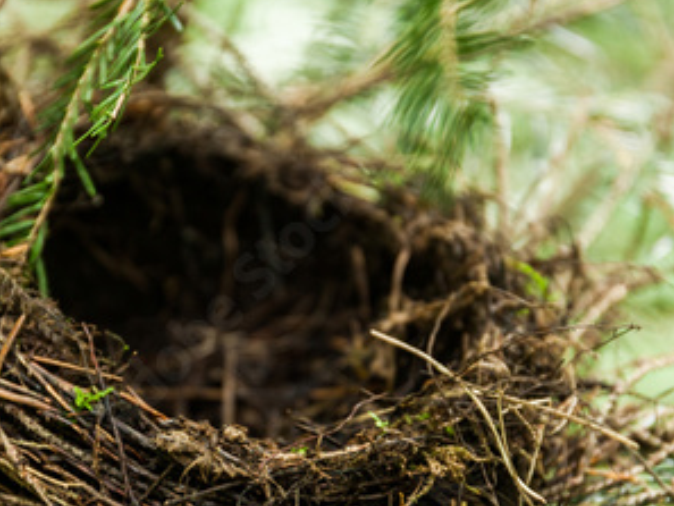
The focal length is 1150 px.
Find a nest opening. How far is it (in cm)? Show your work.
Location: (253, 282)
Opposite edges: (53, 223), (466, 346)
Apparent size = √((466 − 53)² + (346 − 223)²) = 431 px
Physical size ≈ 10.9 cm
Depth = focal length × physical size / apparent size = 1150 × 10.9 / 431 = 29.1 cm
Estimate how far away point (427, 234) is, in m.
0.249
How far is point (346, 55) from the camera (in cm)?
28.5
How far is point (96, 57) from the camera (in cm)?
19.4
